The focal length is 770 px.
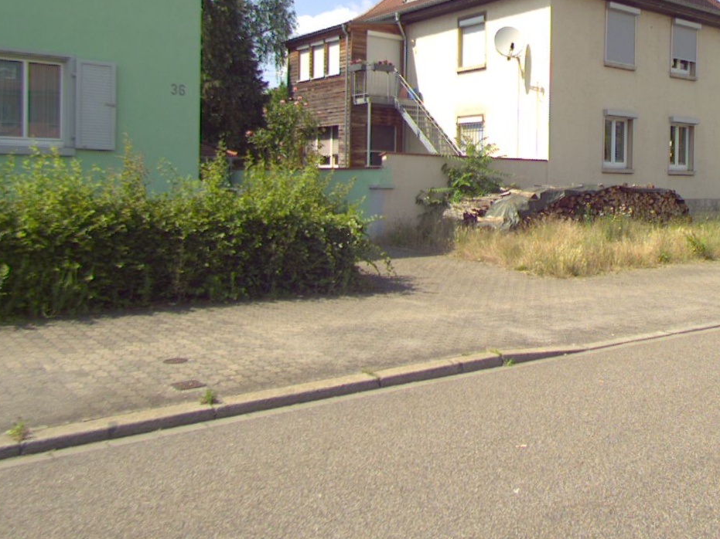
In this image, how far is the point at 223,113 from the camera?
29.0m

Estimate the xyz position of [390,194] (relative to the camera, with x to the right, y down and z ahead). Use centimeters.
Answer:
(75, -167, 1771)

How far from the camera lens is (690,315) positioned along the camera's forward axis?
8.94 m

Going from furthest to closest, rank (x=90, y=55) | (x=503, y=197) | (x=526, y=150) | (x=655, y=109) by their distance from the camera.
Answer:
(x=655, y=109) → (x=526, y=150) → (x=503, y=197) → (x=90, y=55)

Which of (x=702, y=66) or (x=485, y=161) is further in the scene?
(x=702, y=66)

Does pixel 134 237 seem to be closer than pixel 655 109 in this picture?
Yes

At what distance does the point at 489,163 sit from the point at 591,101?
4.19 meters

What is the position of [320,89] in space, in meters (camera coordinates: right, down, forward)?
(-1.31, -5.97, 26.50)

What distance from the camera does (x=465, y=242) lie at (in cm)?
1520

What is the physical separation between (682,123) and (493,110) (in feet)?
22.1

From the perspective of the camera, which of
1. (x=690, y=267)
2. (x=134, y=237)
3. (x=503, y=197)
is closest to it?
(x=134, y=237)

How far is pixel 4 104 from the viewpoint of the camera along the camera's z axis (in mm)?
13726

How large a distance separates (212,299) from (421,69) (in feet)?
56.7

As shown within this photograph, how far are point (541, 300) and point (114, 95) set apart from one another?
8677mm

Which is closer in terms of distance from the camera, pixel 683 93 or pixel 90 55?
pixel 90 55

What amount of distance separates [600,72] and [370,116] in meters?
7.79

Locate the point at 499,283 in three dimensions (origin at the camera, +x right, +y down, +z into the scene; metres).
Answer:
(2.08, 0.21, 11.30)

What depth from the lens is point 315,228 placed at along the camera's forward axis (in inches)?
406

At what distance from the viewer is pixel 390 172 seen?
1767 centimetres

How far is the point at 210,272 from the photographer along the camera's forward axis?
31.9ft

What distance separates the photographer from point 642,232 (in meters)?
15.1

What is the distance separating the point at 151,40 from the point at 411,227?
248 inches

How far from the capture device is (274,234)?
10064 millimetres
